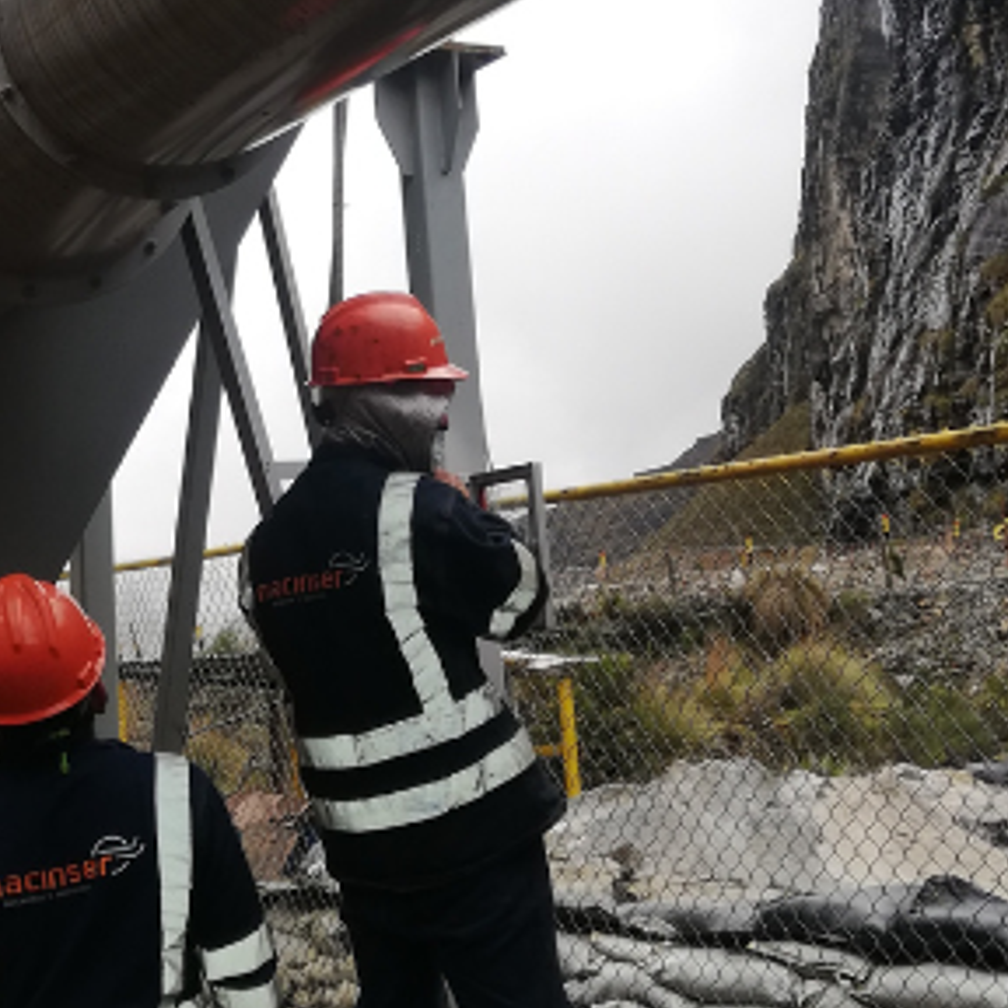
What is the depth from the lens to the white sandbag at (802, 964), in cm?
469.5
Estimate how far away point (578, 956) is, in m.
5.49
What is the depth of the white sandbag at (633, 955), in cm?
530.5
